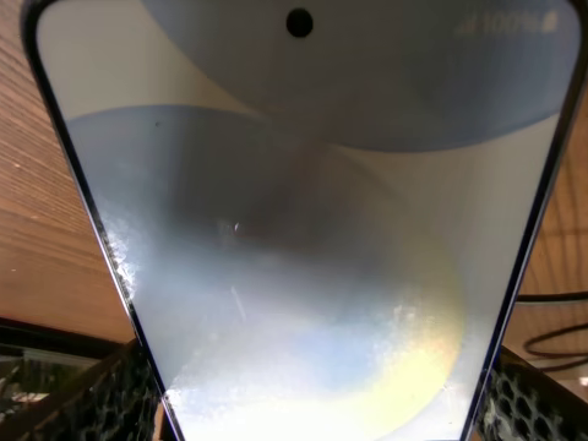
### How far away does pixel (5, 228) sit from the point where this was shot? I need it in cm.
It's roughly 19.1 cm from the lens.

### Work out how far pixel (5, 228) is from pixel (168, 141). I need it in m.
Estimated: 0.171 m.

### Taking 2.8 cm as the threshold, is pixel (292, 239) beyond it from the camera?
Yes.

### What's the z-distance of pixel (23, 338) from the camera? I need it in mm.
About 364 mm from the camera.

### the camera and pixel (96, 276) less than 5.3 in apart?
No.

